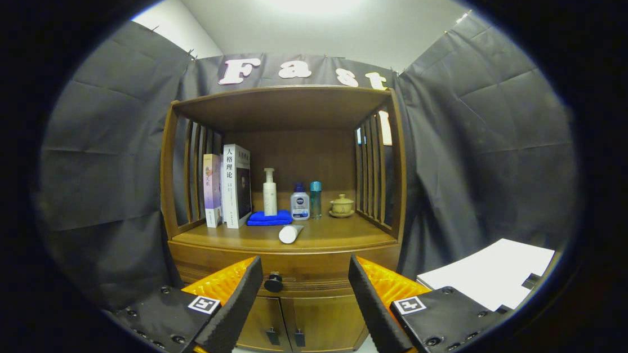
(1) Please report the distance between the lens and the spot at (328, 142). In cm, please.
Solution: 71.0
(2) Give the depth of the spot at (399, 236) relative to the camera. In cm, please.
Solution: 35.2
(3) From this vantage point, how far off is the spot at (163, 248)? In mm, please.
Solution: 653
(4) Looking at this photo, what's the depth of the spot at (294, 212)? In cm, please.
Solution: 58.0
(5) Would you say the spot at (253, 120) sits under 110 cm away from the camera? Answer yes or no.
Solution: yes
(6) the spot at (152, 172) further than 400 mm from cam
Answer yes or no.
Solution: yes
